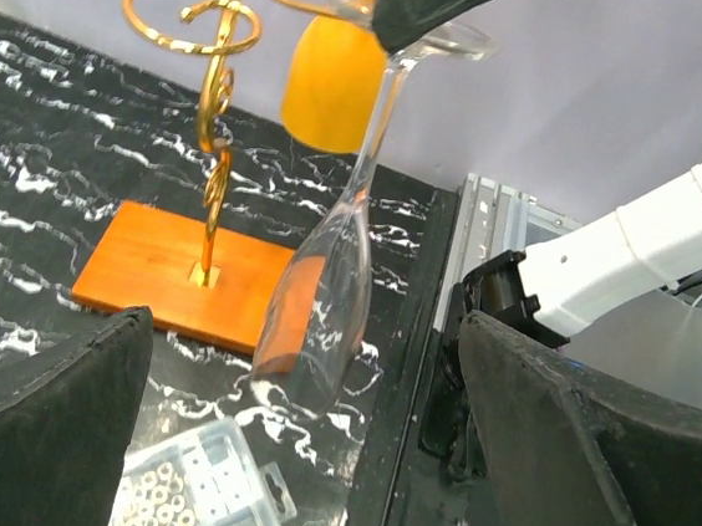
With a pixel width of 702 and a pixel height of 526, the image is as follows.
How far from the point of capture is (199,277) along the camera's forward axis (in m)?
0.504

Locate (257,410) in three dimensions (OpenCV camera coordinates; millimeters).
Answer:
(-83, 130, 470)

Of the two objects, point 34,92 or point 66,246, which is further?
point 34,92

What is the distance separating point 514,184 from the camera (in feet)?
2.401

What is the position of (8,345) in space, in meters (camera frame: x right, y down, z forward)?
(-0.294, 0.070, 0.439)

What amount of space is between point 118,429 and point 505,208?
66.4 cm

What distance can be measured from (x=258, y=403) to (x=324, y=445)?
0.224ft

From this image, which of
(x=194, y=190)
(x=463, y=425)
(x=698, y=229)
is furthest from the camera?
(x=194, y=190)

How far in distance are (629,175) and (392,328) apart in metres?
0.364

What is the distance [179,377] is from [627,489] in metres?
0.442

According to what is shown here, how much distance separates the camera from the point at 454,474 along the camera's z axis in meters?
0.479

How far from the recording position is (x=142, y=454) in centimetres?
38.8

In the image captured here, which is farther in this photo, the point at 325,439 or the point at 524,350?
the point at 325,439

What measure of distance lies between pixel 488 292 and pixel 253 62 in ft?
1.413

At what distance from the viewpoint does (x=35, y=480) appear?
0.083 m

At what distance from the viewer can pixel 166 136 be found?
63.3cm

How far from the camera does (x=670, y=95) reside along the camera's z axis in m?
0.593

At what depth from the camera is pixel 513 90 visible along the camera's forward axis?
63.0 cm

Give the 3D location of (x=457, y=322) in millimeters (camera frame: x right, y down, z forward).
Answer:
(110, 62, 574)

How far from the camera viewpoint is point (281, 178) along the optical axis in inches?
25.34

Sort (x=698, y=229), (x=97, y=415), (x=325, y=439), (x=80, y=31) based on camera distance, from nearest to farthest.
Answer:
1. (x=97, y=415)
2. (x=698, y=229)
3. (x=325, y=439)
4. (x=80, y=31)

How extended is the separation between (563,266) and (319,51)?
237 mm

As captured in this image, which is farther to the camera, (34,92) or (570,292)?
(34,92)
